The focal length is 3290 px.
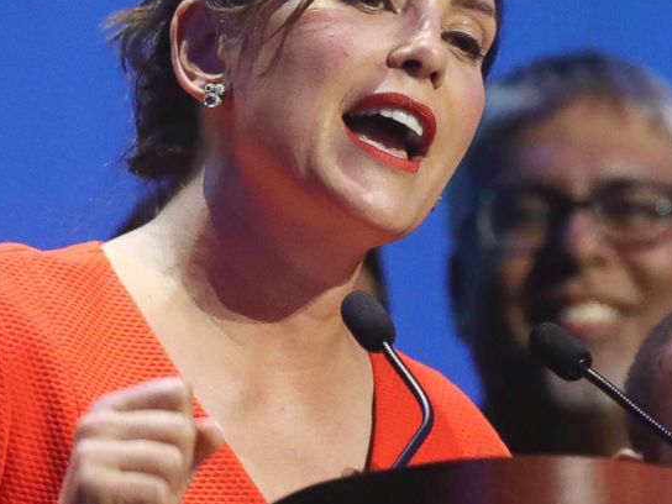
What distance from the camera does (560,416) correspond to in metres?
6.68

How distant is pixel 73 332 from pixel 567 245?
11.3ft

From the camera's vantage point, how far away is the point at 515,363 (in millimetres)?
6590

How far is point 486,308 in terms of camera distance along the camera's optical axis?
256 inches

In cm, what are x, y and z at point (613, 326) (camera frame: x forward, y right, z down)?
(663, 56, 15)

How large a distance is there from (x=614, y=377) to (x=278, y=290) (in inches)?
118

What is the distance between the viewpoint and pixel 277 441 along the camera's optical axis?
3.48m

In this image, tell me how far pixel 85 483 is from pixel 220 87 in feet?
4.52

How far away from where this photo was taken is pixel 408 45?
11.7 ft

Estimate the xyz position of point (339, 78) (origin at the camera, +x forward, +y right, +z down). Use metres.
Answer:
(3.52, 0.00, -0.19)

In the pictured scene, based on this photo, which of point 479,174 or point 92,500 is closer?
point 92,500

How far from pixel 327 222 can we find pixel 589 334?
3.10m

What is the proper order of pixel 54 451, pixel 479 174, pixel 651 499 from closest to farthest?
pixel 651 499, pixel 54 451, pixel 479 174

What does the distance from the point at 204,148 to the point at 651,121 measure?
10.4 feet

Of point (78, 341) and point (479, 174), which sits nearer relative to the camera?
point (78, 341)

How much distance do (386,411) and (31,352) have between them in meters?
0.69

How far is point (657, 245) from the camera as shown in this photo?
677 cm

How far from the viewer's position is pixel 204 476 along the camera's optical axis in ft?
10.6

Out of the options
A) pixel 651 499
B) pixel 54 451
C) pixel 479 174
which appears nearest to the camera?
pixel 651 499

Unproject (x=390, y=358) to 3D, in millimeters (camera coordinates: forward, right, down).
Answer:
(3390, 57, 110)

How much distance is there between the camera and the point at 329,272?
3659 mm

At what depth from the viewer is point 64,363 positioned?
3264 millimetres
